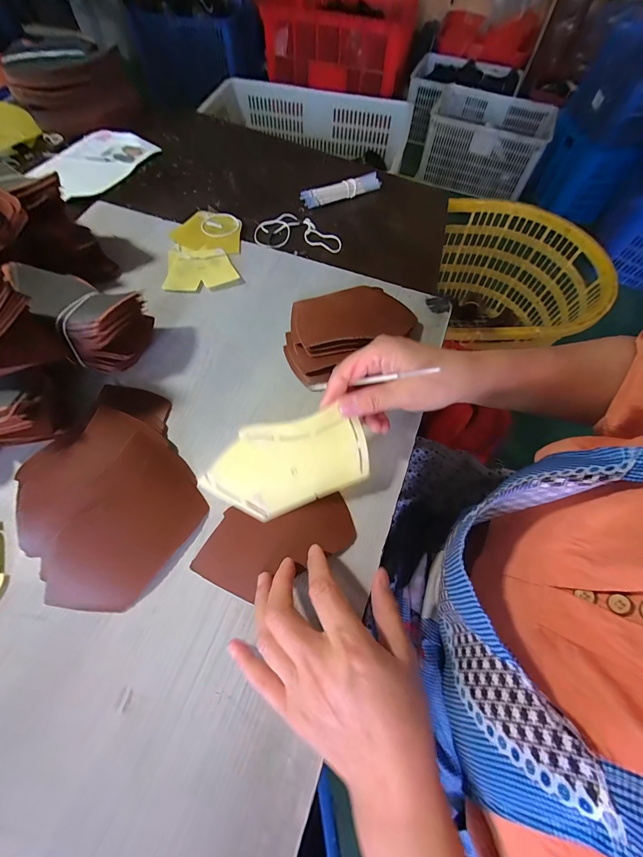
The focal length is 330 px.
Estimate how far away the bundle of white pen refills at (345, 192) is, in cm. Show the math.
Edge pixels: (302, 202), (380, 180)
True span ≈ 13.4 cm
Span in the image = √((380 − 302)² + (202 − 180)²) = 81 px
Distance = focal length × true span / span in the image = 330 × 13.4 / 81 = 54.6 cm
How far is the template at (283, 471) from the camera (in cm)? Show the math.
Edge pixels: (200, 487), (360, 422)
True span ≈ 15.4 cm
Span in the image = √((360 − 200)² + (487 − 422)²) = 173 px
Distance = focal length × true span / span in the image = 330 × 15.4 / 173 = 29.4 cm
